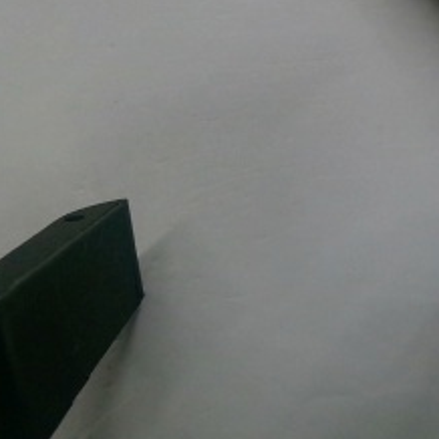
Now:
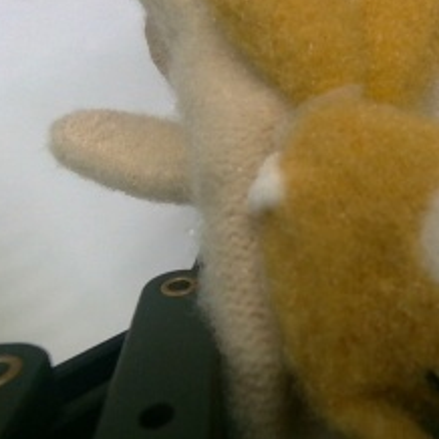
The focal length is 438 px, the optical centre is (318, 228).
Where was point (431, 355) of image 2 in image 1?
out of view
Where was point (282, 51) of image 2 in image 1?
out of view
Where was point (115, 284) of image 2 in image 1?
out of view
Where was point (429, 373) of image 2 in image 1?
out of view
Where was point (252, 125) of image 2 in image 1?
out of view
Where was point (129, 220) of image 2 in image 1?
out of view
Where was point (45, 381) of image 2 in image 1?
on the gripper
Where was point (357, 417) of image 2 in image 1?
out of view
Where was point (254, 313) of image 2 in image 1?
out of view
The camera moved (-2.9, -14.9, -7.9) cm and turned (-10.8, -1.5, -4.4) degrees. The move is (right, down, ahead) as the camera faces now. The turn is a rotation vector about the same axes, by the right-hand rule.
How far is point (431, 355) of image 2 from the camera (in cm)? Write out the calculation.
In image 1: out of view, so can't triangulate
Depth by eye ≈ 6.1 cm
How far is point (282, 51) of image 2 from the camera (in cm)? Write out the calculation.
In image 1: out of view, so can't triangulate
Depth by eye ≈ 6.8 cm
